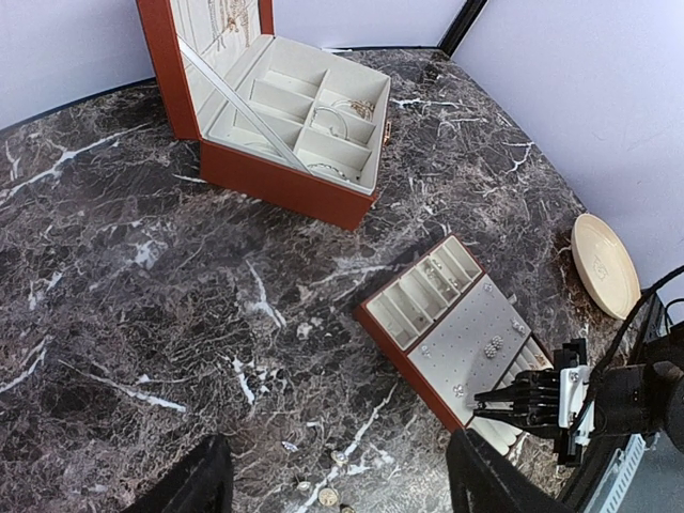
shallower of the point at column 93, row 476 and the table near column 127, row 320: the point at column 93, row 476
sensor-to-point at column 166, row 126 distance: 0.377 m
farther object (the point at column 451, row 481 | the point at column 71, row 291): the point at column 71, row 291
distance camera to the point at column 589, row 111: 0.572 m
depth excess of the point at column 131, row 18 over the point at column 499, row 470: 0.264 m
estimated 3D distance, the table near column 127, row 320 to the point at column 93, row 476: 0.134 m
